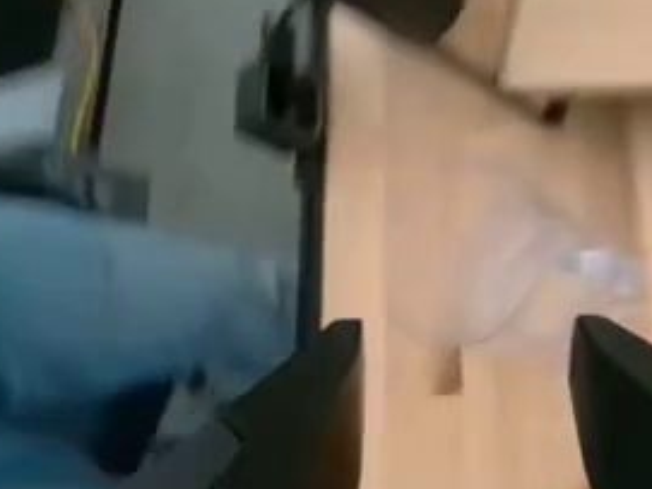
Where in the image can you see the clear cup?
(520, 261)

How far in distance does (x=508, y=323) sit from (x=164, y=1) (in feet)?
7.12

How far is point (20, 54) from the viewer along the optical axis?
241.8 cm

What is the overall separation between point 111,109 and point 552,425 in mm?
2219

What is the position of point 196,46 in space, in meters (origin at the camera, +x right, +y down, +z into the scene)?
(-0.350, -0.540, 2.146)

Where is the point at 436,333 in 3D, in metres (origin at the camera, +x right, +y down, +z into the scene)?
(0.055, 0.044, 0.383)

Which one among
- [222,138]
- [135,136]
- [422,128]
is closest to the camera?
[422,128]

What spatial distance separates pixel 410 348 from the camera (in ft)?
1.28

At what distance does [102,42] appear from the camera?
2.46 meters

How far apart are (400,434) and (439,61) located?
0.20 m

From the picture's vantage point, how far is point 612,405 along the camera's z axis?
8.7 centimetres

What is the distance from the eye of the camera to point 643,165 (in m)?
0.33

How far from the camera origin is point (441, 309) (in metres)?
0.38

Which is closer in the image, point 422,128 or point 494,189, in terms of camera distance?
point 494,189

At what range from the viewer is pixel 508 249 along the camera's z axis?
36.5cm

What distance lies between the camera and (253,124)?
1.447ft

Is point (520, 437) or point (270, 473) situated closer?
point (270, 473)
